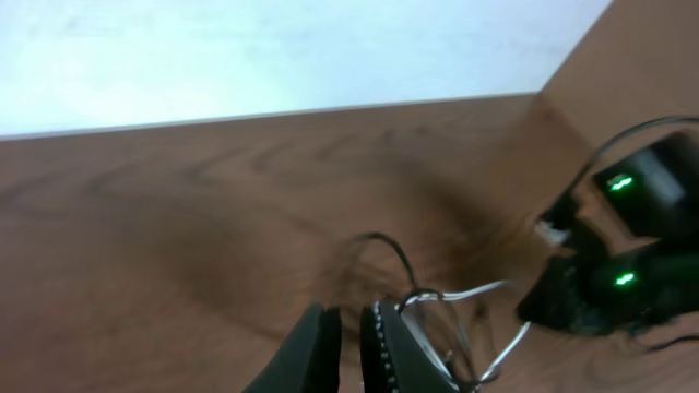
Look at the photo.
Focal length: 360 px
Operator: What's the depth to the spot at pixel [392, 265] (cm)? Leave out the unit.
Robot: 48.5
Operator: Estimate depth: the spot at pixel [424, 273]. Answer in cm. Leave out the unit.
Robot: 49.3
Operator: Can you tell me which is farther away, the spot at pixel [481, 202] or the spot at pixel [255, 47]?
Robot: spot at pixel [481, 202]
Operator: Give me the range from the camera to the spot at pixel [392, 116]. Answer in cm. Leave out the unit.
Robot: 68.6
Operator: Please tell me the depth of the spot at pixel [672, 366] as seen from the camera. Answer in cm. Leave out the unit.
Robot: 52.5
Operator: What is the Euclidean distance between the spot at pixel [392, 116] and the spot at pixel [481, 202] (cm)? Leave out the unit.
Robot: 23.1
Operator: how far away is the spot at pixel [21, 271] from the camera in this shot
Answer in cm. Leave out the unit.
Robot: 35.1
Operator: Tell me how far it is between the spot at pixel [21, 271] and the spot at pixel [424, 273]. Answer in cm. Leave out the unit.
Robot: 45.5
